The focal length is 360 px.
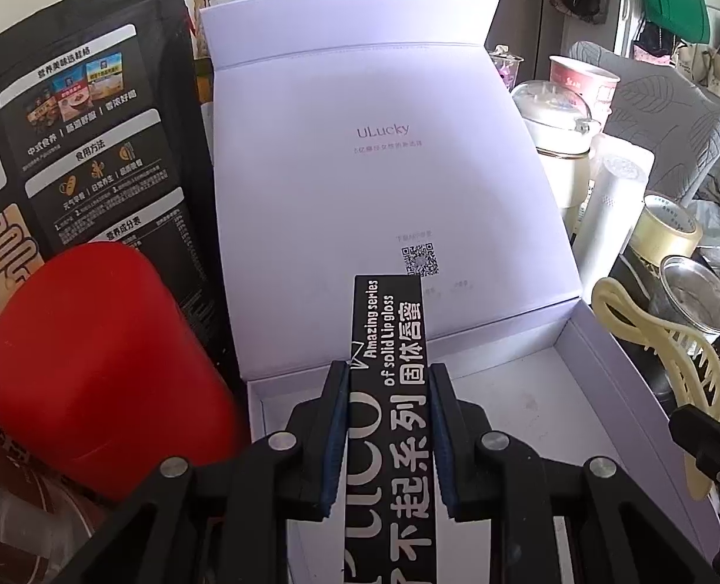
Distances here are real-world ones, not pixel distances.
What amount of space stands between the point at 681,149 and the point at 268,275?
23.82 inches

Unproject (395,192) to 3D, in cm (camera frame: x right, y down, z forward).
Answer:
(2.1, -6.0, 21.0)

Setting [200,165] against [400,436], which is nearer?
[400,436]

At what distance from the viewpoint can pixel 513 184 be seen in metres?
0.219

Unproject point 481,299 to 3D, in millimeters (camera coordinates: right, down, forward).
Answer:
(72, 5, 205)

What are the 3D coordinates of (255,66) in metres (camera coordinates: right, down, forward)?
(-0.080, -0.165, 0.221)

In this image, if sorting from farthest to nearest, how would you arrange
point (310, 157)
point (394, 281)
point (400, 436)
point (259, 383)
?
point (310, 157) > point (259, 383) > point (394, 281) > point (400, 436)

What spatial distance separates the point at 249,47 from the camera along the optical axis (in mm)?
211

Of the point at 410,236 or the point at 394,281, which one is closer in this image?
the point at 394,281

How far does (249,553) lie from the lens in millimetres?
49

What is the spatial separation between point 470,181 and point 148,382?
0.683 feet

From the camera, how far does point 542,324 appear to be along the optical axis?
0.222 m

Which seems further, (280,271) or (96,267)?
(280,271)

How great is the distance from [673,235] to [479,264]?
28.1 centimetres

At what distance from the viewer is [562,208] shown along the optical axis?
0.849ft

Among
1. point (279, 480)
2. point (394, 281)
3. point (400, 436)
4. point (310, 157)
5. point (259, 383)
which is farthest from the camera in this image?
point (310, 157)

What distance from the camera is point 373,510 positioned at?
83 millimetres

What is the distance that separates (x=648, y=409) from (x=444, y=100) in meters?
0.249

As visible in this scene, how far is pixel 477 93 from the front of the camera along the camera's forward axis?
0.231 metres

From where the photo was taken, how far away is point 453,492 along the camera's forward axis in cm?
6.8

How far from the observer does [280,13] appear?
0.627ft

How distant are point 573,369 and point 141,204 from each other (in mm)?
305

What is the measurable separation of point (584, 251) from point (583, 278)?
0.088 feet
